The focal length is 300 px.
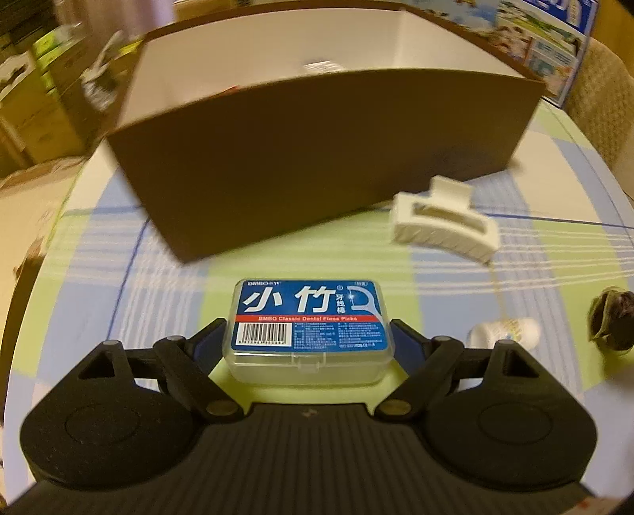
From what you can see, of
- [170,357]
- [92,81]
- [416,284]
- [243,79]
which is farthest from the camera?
[92,81]

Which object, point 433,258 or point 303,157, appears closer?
point 303,157

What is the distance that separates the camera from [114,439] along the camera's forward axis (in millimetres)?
42

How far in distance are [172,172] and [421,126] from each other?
0.152 metres

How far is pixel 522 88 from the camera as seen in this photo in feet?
0.531

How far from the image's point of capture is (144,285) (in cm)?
19.1

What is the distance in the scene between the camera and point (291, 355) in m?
0.114

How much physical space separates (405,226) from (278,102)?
11.8cm

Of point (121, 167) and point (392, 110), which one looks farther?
point (392, 110)

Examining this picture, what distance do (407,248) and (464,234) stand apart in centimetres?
4.4

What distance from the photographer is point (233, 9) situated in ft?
0.770

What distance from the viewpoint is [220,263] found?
202 mm

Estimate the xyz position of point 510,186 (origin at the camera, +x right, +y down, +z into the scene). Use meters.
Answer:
(0.205, -0.069, 0.248)

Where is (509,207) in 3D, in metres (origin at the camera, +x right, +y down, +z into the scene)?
(0.190, -0.044, 0.233)

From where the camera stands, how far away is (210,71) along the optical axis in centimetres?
29.0

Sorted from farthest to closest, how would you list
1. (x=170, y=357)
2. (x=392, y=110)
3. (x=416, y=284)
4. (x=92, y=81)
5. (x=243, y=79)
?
(x=92, y=81), (x=243, y=79), (x=416, y=284), (x=392, y=110), (x=170, y=357)

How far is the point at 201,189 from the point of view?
0.151 metres

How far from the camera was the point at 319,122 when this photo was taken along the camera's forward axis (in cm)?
14.3

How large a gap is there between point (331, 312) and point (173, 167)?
0.337 feet

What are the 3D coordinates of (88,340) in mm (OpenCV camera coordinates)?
(-161, 64, 164)

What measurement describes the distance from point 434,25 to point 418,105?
8.74 inches

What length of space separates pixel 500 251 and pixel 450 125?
10.9cm

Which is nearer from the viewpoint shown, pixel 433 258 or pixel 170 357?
pixel 170 357
